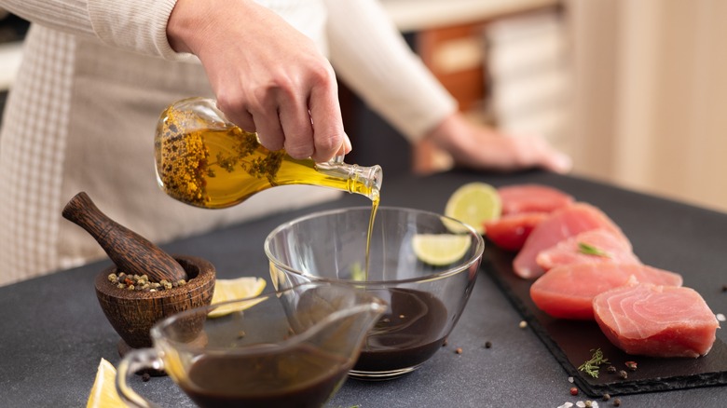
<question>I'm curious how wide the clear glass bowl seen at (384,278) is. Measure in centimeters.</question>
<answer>16.0cm</answer>
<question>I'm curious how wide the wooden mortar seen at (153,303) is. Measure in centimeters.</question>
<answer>8.4cm</answer>
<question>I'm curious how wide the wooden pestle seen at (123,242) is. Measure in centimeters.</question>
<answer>2.6cm</answer>
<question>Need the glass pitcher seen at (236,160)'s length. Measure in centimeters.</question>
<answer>17.7cm</answer>
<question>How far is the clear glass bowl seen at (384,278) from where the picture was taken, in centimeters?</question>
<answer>102.4cm</answer>
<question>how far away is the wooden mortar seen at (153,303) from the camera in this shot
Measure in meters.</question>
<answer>0.891m</answer>
